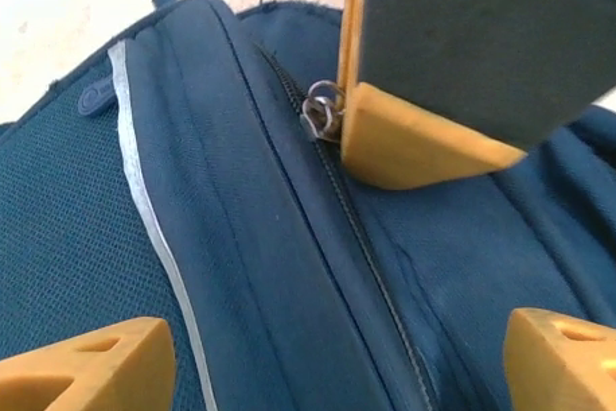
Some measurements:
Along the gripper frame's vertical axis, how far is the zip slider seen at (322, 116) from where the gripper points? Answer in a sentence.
Nudge it 24 mm up.
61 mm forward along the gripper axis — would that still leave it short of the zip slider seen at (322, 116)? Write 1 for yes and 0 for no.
0
